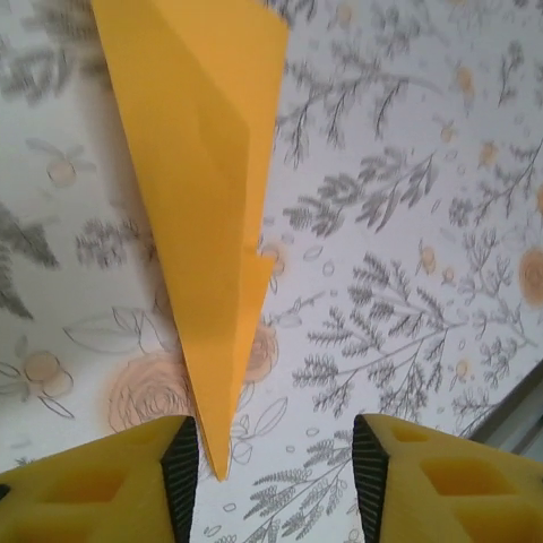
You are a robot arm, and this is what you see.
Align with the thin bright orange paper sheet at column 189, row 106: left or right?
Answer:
left
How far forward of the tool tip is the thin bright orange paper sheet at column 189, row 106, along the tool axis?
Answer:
9.2 centimeters
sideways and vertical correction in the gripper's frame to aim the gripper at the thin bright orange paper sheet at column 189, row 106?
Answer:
2.9 centimeters to the left and 5.7 centimeters up
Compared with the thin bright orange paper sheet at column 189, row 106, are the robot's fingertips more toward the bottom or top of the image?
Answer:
bottom
